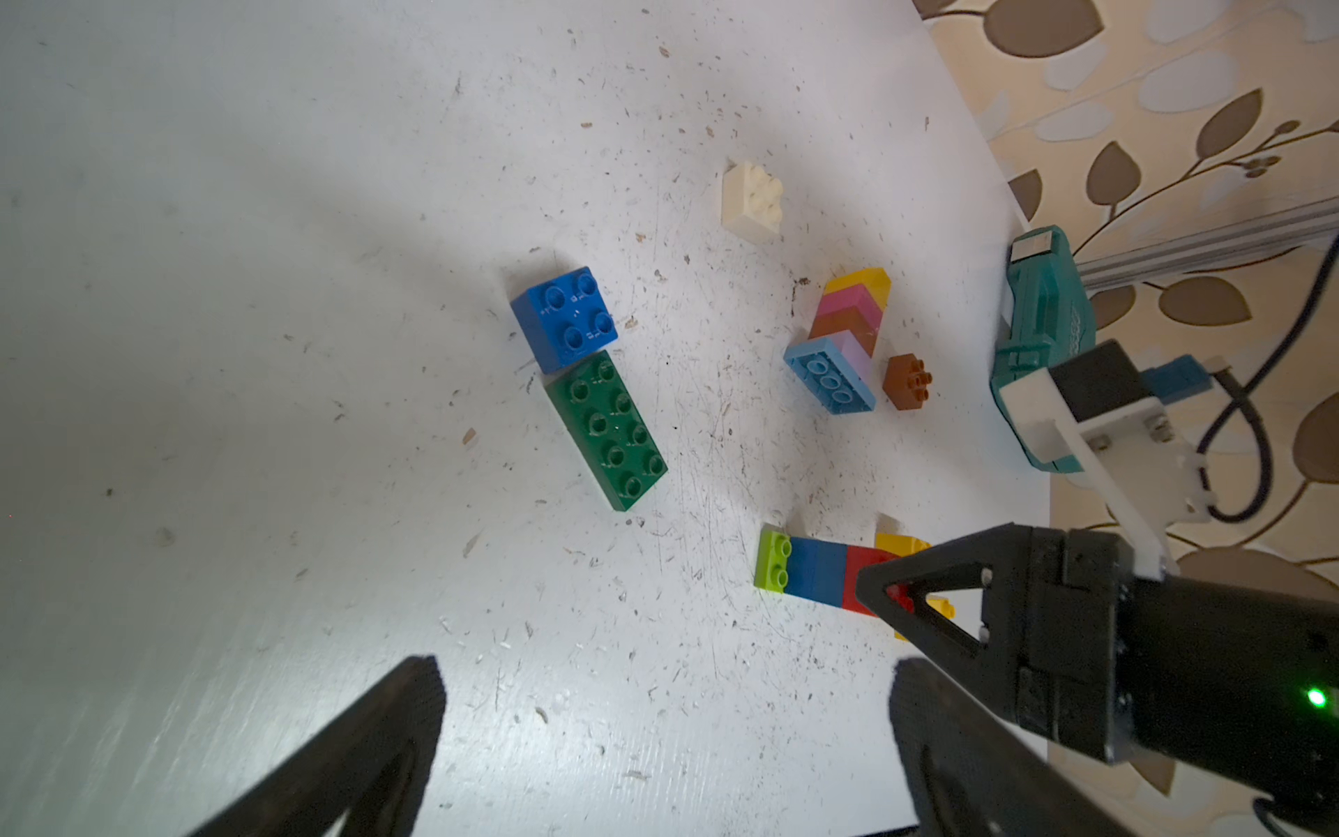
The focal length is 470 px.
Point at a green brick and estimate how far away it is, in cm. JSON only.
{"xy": [593, 399], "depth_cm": 20.5}
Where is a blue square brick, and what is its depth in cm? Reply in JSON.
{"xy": [816, 565], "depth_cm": 26.9}
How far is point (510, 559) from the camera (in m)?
0.19
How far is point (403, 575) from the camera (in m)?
0.17
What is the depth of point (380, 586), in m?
0.16
